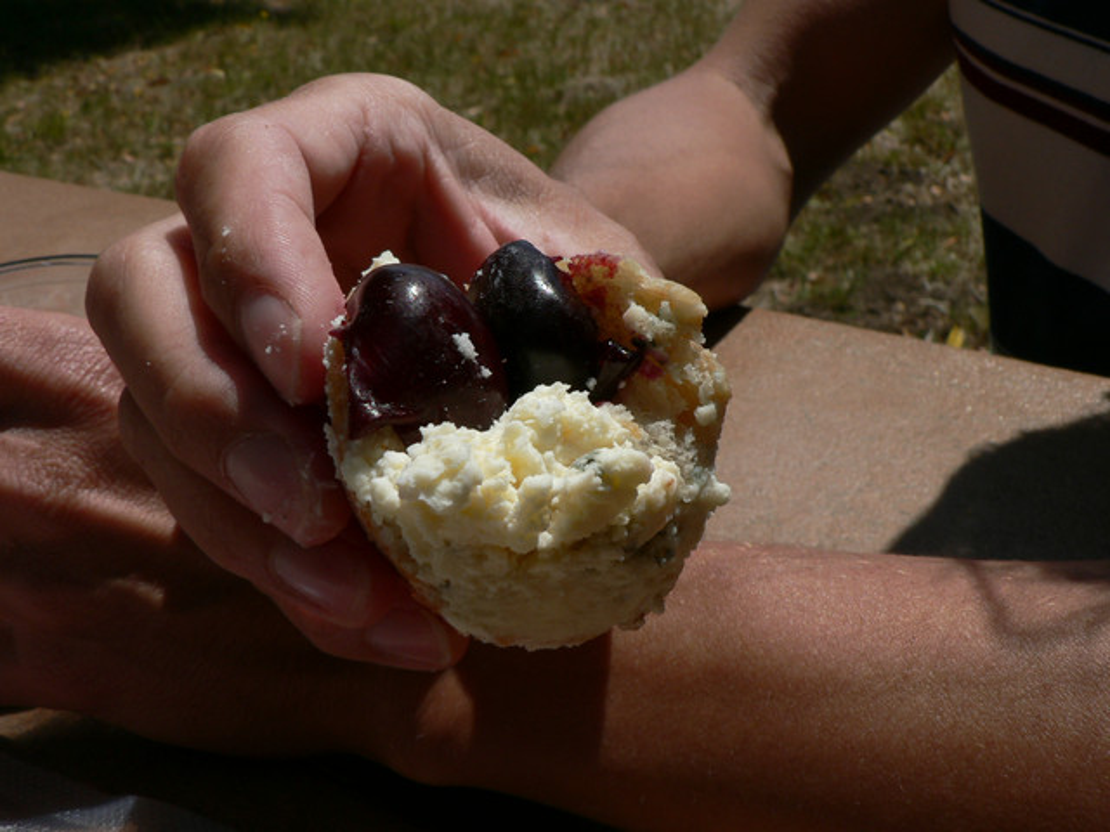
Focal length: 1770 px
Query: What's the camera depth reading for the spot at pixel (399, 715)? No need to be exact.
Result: Somewhere near 32 centimeters.
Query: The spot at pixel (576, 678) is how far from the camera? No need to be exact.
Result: About 31 centimeters from the camera.
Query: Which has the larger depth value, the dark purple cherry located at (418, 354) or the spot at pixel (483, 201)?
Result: That would be the spot at pixel (483, 201).
